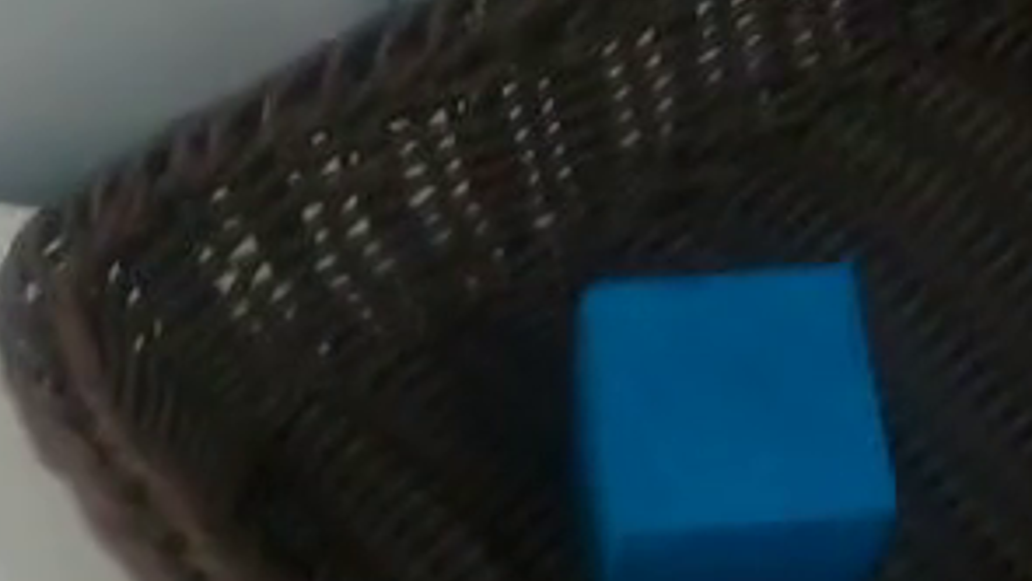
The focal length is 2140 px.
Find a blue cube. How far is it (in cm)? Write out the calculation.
Location: (739, 498)
Edges: (581, 464), (884, 442)
Size in pixels = √((884 - 581)² + (464 - 442)²) = 304 px
True size ≈ 5.2 cm
Depth = focal length · true size / size in pixels = 2140 · 5.2 / 304 = 36.6 cm
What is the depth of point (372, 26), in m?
0.39
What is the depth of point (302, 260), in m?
0.41
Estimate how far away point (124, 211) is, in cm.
37.9
